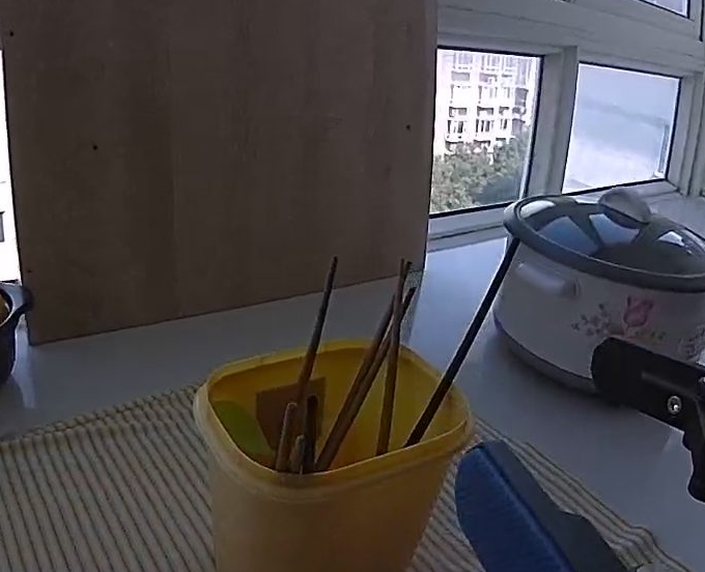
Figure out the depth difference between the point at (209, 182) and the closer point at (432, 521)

Roughly 22.6 cm

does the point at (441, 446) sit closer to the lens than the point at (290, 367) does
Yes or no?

Yes

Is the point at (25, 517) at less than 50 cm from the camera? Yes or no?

Yes

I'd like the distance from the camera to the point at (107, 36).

Roughly 56.6 cm

